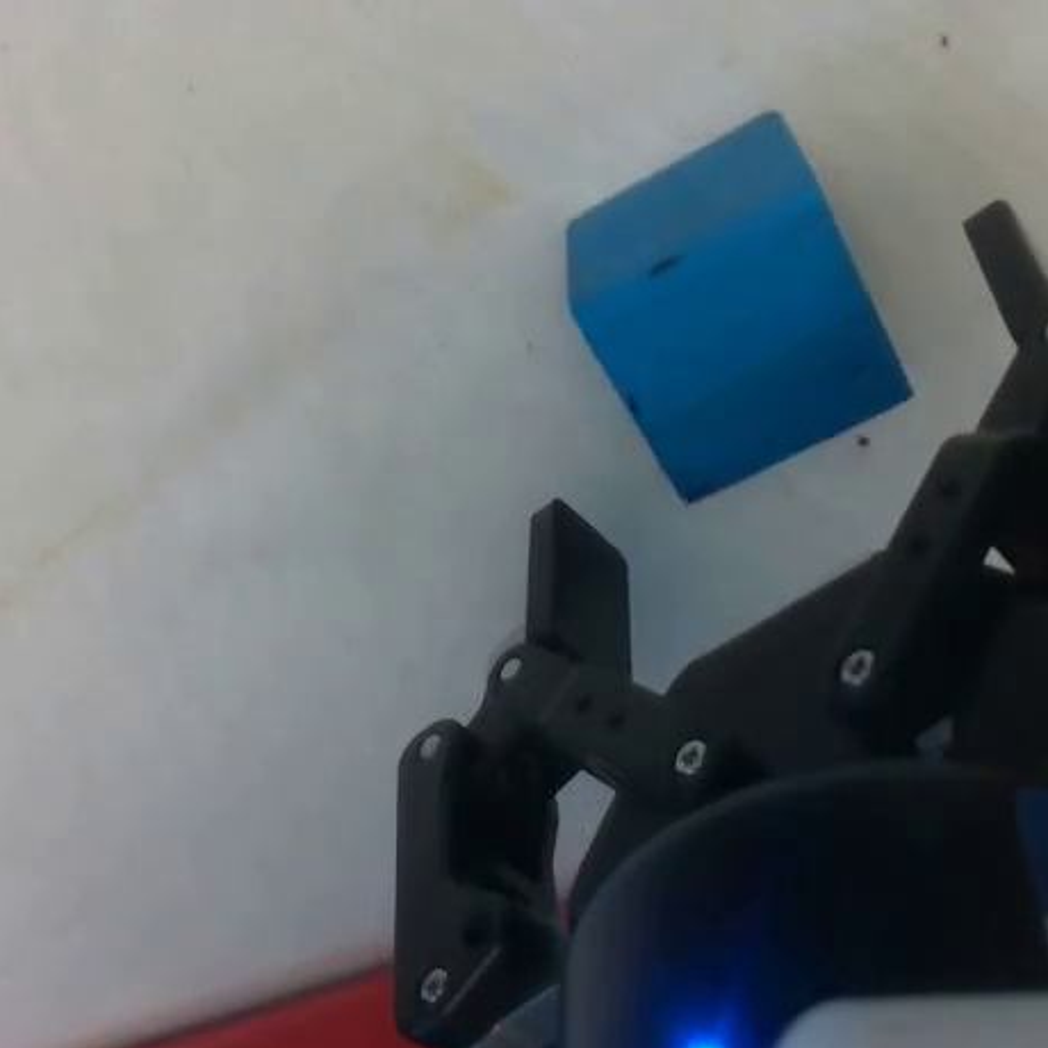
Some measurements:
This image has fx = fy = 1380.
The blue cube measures 5 centimetres across.
